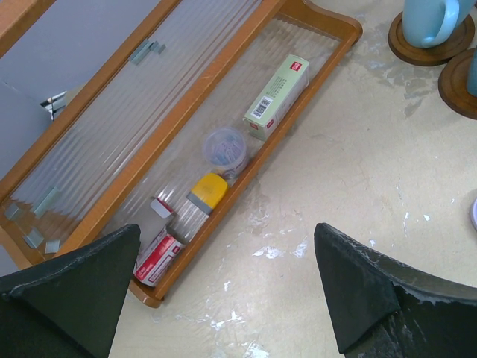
the pale green box_width ... 46 millimetres
more distant of the pale green box / the wooden rack located at (x=299, y=13) ... the wooden rack
